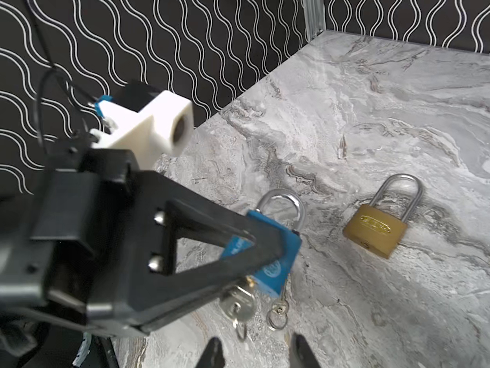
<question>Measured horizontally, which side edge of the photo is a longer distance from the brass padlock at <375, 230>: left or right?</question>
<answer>Left</answer>
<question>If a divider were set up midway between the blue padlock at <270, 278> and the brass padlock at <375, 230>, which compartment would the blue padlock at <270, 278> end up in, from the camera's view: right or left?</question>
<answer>Left</answer>
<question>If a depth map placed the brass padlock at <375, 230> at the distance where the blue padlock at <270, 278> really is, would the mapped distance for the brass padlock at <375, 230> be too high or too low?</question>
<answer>Too low</answer>
